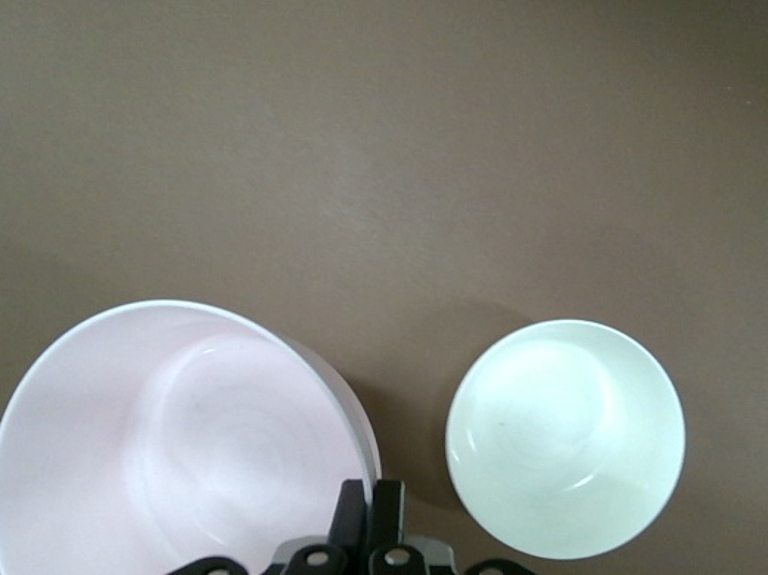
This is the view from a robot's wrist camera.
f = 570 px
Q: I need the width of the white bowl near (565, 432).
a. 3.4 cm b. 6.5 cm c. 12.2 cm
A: c
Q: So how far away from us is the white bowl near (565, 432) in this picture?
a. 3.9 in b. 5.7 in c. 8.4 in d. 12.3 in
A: d
